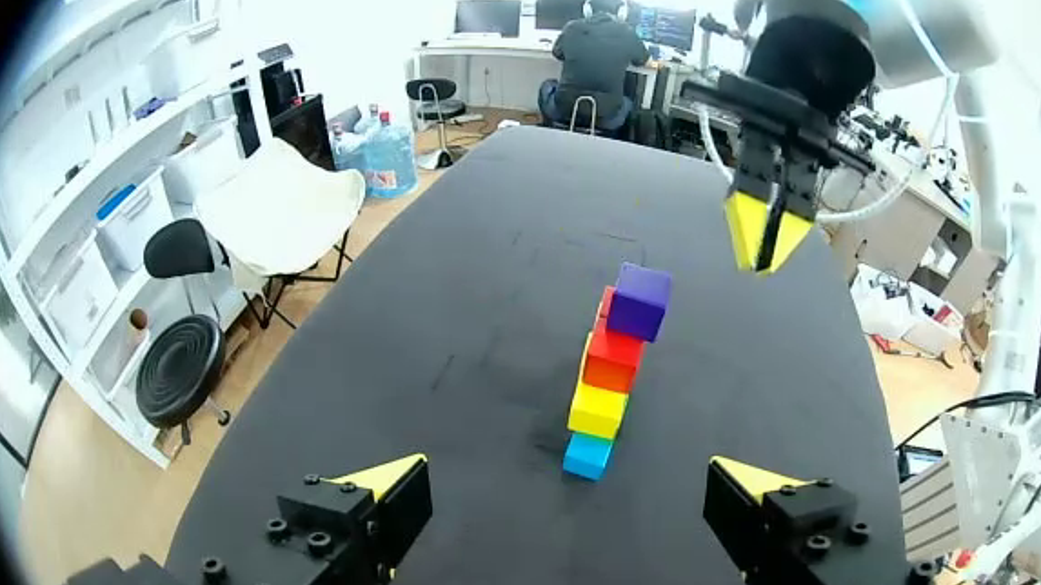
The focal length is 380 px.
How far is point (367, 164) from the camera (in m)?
1.765
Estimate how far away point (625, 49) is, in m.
1.601
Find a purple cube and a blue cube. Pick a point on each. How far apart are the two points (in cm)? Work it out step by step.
Purple cube: at (640, 304), depth ≈ 20.4 cm
Blue cube: at (587, 455), depth ≈ 26.4 cm
Gap in the image plane ≈ 10.8 cm
Depth gap = 26.4 - 20.4 = 6.0 cm
Total distance = √(gap in the image plane² + depth gap²) = √(10.8² + 6.0²) = 12.4 cm
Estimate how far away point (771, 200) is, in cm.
18.4
